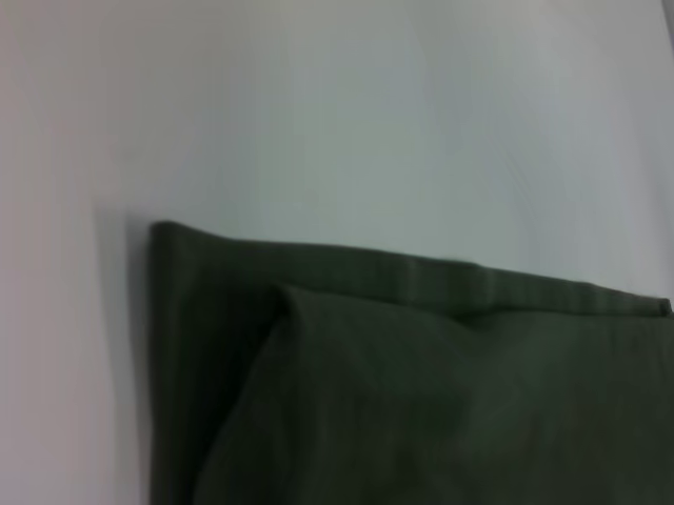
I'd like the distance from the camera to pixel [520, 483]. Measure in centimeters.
Roughly 31.9 cm

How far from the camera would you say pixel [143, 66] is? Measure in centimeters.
Roughly 22.7 cm

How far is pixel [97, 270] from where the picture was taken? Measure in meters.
Roughly 0.197 m

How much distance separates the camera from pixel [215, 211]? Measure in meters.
Roughly 0.235 m

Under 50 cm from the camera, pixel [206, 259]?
Yes

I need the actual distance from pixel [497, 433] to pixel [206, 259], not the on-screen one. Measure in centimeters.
Roughly 17.1 cm

